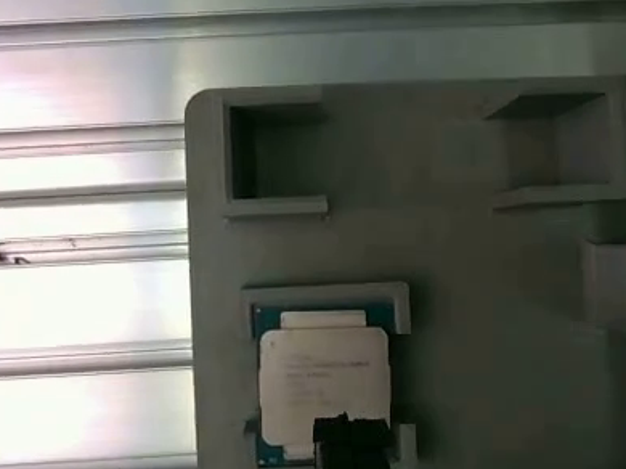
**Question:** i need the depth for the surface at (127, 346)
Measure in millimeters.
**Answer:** 231 mm

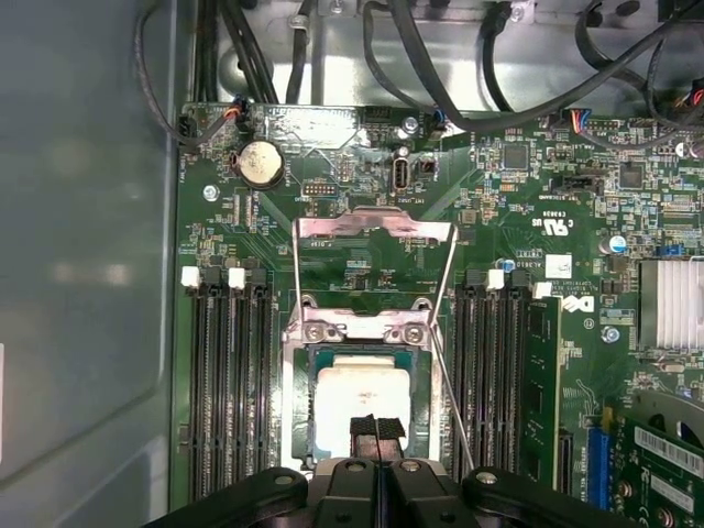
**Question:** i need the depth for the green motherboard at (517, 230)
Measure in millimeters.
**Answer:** 214 mm

